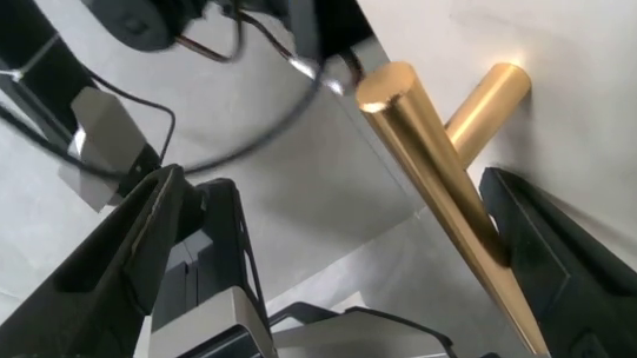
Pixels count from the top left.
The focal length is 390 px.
Prompt: which of point x=379, y=253 and point x=456, y=278 does the camera see from farther away
Response: Point x=379, y=253.

Prompt: which of point x=497, y=323 and point x=425, y=249 does the camera see from farther away
Response: Point x=425, y=249.

Prompt: which of point x=506, y=349 and point x=419, y=313 does the camera see from farther away
Response: Point x=419, y=313.

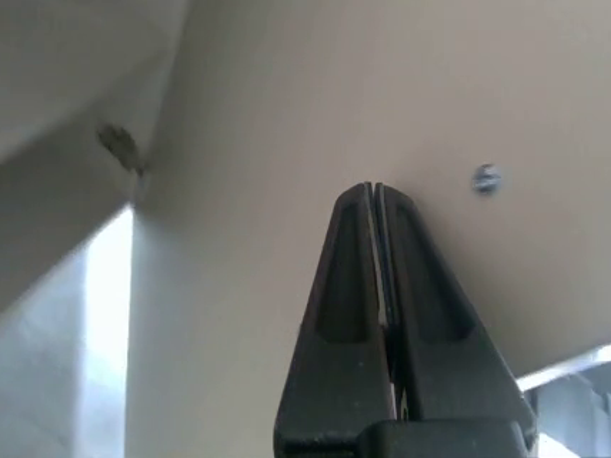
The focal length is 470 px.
Prompt: which of point x=99, y=284 and point x=60, y=435 does the camera see from farther away
Response: Point x=99, y=284.

Prompt: which of point x=23, y=341 and point x=140, y=183 does the camera see from farther away
Response: Point x=23, y=341.

